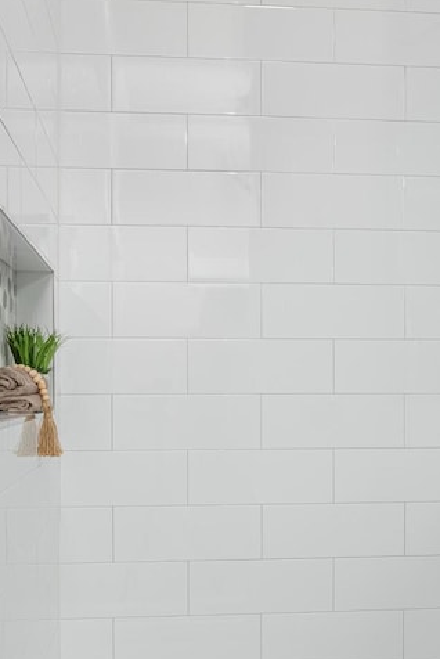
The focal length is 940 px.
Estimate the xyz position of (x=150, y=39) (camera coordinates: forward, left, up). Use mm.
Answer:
(2643, 192, 797)

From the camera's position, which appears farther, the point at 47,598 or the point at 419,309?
the point at 419,309

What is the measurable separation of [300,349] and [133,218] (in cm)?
59

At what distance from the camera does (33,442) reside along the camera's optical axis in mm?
1938

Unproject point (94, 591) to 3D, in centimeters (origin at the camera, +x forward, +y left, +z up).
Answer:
(257, 35, -73)

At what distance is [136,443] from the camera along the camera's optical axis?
2.59m

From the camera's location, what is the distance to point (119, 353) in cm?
260

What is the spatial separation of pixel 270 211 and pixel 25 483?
1.15 metres

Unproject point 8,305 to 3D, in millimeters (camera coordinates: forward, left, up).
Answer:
(2209, 494, 55)

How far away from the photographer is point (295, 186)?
2.66m

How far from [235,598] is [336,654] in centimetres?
33

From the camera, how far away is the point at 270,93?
8.76ft

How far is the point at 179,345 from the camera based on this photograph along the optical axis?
261 cm

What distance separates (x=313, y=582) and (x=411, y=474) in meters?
0.42

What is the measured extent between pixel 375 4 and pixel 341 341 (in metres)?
0.96

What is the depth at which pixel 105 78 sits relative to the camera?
263cm

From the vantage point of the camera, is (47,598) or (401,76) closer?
(47,598)

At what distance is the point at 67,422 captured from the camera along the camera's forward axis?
2579mm

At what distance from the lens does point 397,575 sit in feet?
8.69

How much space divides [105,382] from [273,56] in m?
1.03
